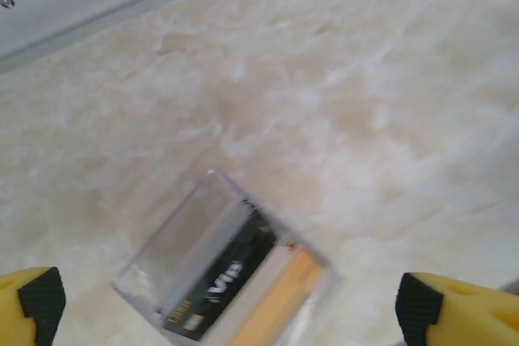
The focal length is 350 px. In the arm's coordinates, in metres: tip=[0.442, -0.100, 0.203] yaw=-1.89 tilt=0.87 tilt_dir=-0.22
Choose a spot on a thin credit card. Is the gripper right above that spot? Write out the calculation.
Thin credit card: at (242, 257)
Spot straight below the gripper: (253, 300)
Offset right in the image ≈ -0.007 m
Offset up in the image ≈ 0.027 m
Image right, in the arm's axes = (cos(yaw), sin(yaw)) = (cos(-1.89), sin(-1.89)) = (-0.314, -0.949)
Image up, in the arm's axes = (-sin(yaw), cos(yaw)) = (0.949, -0.314)
Move = offset right × image right + offset up × image up = -0.007 × (-0.314, -0.949) + 0.027 × (0.949, -0.314) = (0.028, -0.002) m
Goal = tip + move = (0.442, -0.100) + (0.028, -0.002) = (0.470, -0.102) m
Length of the move = √(0.028² + (-0.002)²) = 0.028 m
Lined up (within 0.02 m)? 0.028 ≥ 0.02, so no
